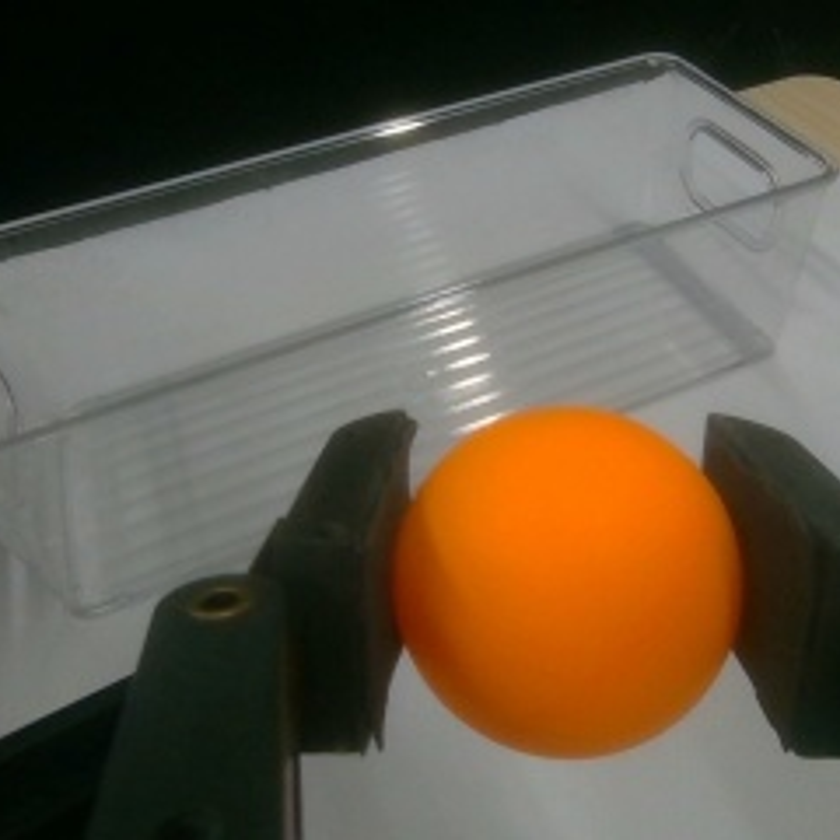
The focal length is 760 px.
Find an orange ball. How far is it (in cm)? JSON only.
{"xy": [565, 554], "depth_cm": 6.8}
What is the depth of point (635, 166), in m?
0.307
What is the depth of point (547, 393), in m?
0.247
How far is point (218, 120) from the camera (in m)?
1.026
